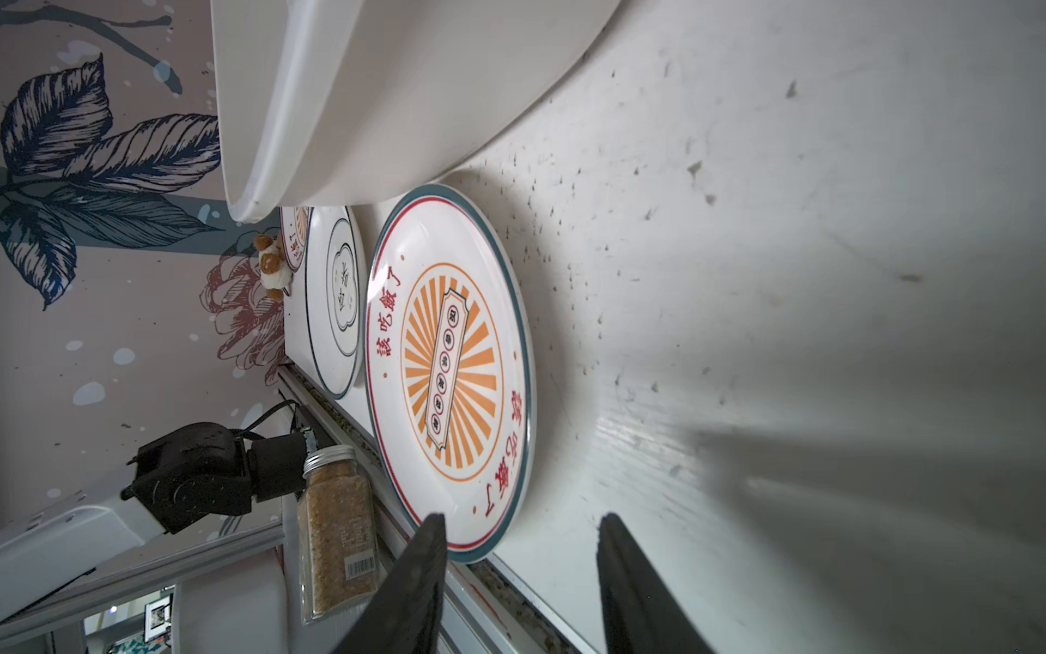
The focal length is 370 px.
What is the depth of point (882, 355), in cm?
7.5
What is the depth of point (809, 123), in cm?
8.1
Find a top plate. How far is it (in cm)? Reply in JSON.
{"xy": [448, 337], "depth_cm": 20.0}
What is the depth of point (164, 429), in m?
0.592
